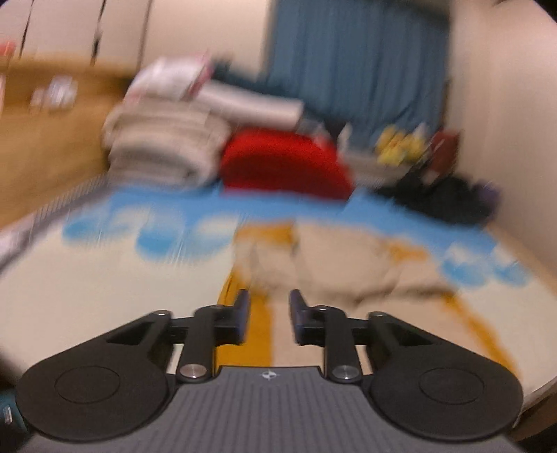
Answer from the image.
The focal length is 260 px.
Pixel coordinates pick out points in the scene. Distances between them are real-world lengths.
The Euclidean distance from the spot at (257, 316) to the spot at (225, 31) measures 162.9 centimetres.
From the viewpoint of this photo, the spot at (103, 162) is 107.7 centimetres away.
Looking at the spot at (222, 261) and the spot at (225, 31), what sits nearer the lens is the spot at (222, 261).
Seen from the camera, the spot at (282, 185) lies at a depth of 111.5 centimetres.
Seen from the camera, the spot at (476, 180) lies at a depth of 139.5 centimetres.
Taking depth into account, the spot at (282, 185) and the spot at (222, 261) are 57.8 centimetres apart.
Between the spot at (257, 316) and the spot at (318, 317), the one lying at greater depth is the spot at (257, 316).
From the spot at (476, 180) to the spot at (318, 317) it is 196.8 centimetres.
